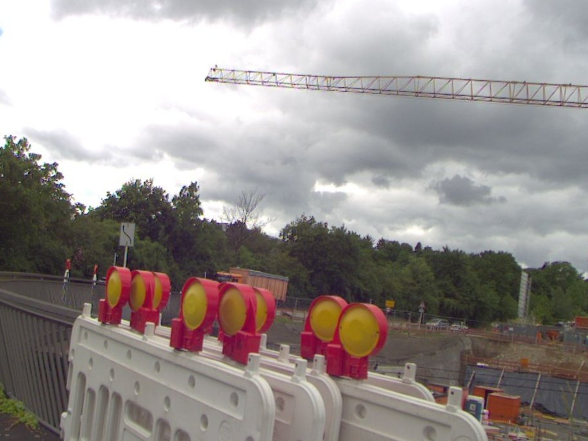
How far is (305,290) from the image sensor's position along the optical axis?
77.1 meters

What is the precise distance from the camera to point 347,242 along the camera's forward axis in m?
80.2

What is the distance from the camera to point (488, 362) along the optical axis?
71.4 meters

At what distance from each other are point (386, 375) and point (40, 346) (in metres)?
3.43

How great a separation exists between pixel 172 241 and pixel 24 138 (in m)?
20.6

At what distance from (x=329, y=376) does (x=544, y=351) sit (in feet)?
144

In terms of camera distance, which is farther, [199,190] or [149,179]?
[199,190]

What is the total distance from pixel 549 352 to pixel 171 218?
146 feet

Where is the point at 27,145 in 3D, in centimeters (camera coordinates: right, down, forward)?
(-1934, -528, 4451)

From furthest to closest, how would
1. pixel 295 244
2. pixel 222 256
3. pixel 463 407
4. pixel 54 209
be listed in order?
1. pixel 295 244
2. pixel 222 256
3. pixel 463 407
4. pixel 54 209

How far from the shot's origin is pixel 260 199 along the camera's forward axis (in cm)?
7572

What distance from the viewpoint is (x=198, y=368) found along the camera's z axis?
32356 mm

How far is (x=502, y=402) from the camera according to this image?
57.1 metres

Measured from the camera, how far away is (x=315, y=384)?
1340 inches

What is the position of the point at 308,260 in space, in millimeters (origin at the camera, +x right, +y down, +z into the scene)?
(1698, 4856, 79496)

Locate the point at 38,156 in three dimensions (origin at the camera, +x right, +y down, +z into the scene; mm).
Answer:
(-18222, -4464, 43863)

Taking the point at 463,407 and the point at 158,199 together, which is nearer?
the point at 463,407

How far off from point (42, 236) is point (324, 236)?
42289 mm

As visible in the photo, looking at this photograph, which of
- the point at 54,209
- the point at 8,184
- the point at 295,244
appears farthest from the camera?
the point at 295,244

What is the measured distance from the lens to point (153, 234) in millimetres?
61528

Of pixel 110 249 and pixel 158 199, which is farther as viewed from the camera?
pixel 158 199

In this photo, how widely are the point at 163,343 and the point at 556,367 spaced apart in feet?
237

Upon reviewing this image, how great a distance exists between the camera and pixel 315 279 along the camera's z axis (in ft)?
256
